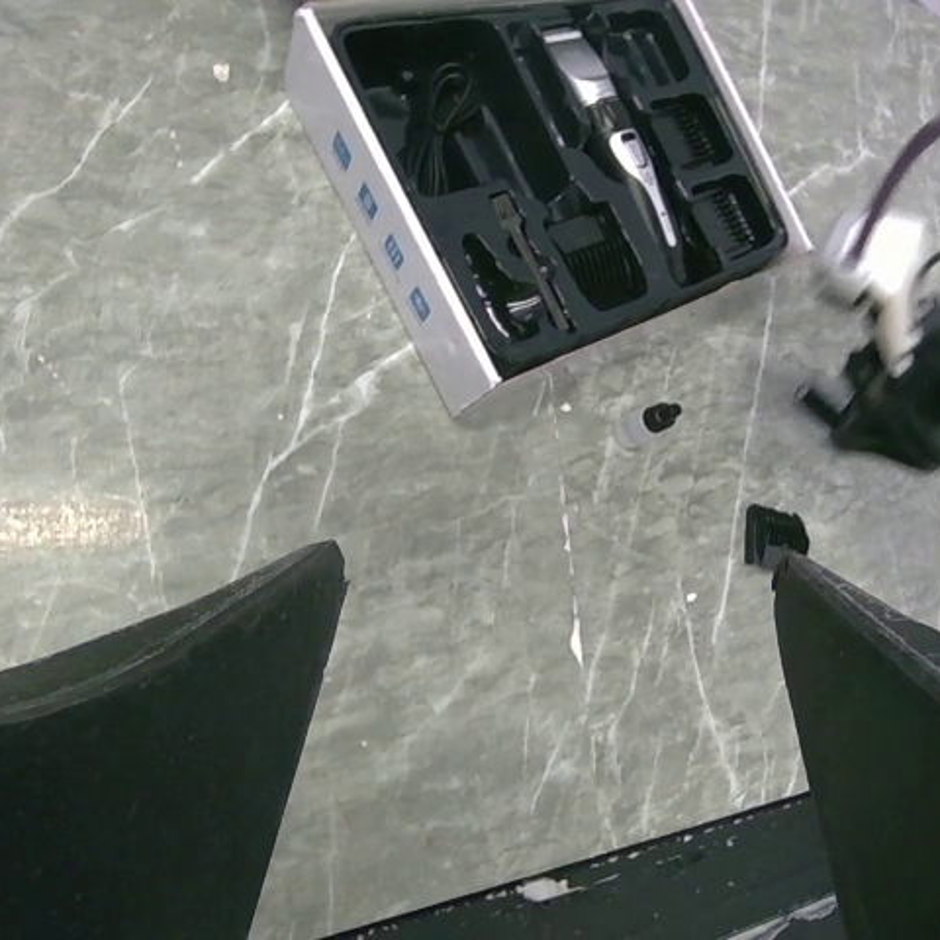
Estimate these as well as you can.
- Rotate the picture 90 degrees clockwise: which edge, bottom or top, is the box near (613, 245) now closer to?
- bottom
- Hit the box near (613, 245) sideways toward the nearest side edge of the frame. Which way is that, right or left?
- right
